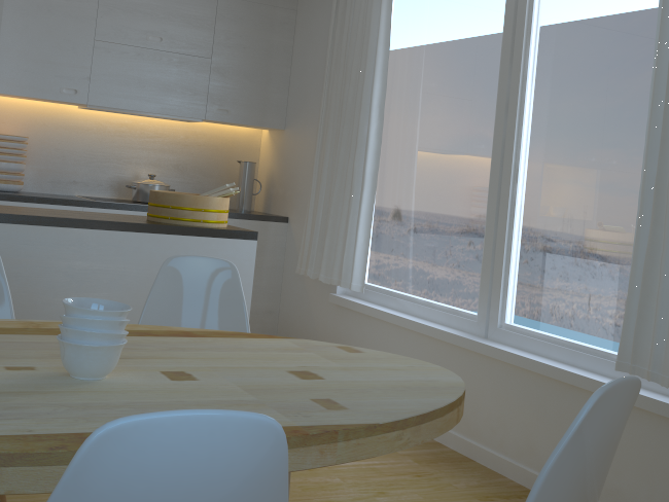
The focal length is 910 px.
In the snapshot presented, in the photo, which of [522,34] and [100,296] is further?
[522,34]

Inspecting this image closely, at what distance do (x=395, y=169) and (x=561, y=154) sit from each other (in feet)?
4.42

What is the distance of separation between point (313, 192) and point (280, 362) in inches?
135

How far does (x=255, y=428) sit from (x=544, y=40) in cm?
340

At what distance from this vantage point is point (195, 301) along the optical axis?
3200 millimetres

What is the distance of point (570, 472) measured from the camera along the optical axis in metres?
1.63

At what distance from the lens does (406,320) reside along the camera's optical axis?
4.82 m

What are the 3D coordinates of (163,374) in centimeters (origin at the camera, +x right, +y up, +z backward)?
(-39, -28, -210)

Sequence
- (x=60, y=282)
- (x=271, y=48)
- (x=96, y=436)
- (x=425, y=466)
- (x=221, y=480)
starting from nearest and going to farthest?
(x=96, y=436) → (x=221, y=480) → (x=60, y=282) → (x=425, y=466) → (x=271, y=48)

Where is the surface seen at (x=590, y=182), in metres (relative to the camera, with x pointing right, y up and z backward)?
(1.09, 0.29, -3.91)

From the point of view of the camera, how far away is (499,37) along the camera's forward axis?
4.46 meters

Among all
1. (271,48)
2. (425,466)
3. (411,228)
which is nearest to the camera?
(425,466)

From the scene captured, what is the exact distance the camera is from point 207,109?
6054mm

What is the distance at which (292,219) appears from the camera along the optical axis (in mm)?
6158

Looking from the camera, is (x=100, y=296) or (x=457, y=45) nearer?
(x=100, y=296)

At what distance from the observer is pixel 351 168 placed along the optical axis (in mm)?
5305

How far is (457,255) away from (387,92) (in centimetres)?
121

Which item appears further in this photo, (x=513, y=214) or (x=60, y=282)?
(x=513, y=214)

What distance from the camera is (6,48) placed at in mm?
5390

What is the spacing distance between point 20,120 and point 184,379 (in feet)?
14.1

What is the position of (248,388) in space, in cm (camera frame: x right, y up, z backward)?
(-19, -30, -206)

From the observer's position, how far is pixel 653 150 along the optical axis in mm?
3411

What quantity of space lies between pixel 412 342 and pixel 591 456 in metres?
3.20
